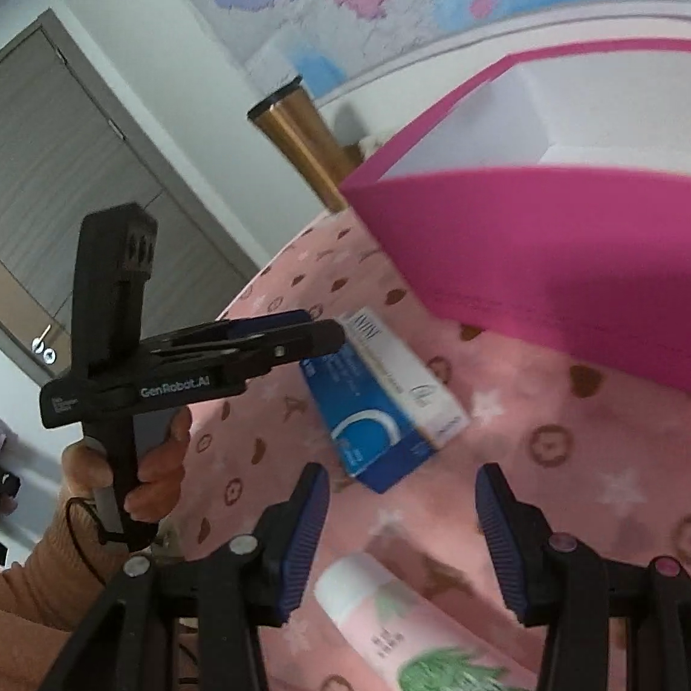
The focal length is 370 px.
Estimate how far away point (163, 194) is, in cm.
101.9
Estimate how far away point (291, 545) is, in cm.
7.6
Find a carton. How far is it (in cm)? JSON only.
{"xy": [379, 405], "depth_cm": 18.1}
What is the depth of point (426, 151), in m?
0.201
